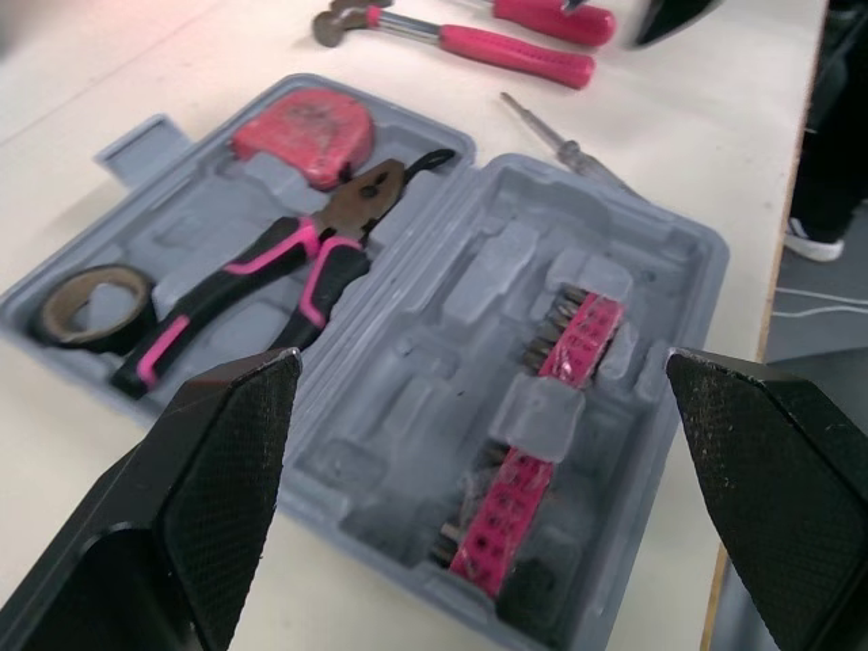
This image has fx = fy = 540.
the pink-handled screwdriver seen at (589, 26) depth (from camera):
36.4 cm
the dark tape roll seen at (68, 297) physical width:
4.6 cm
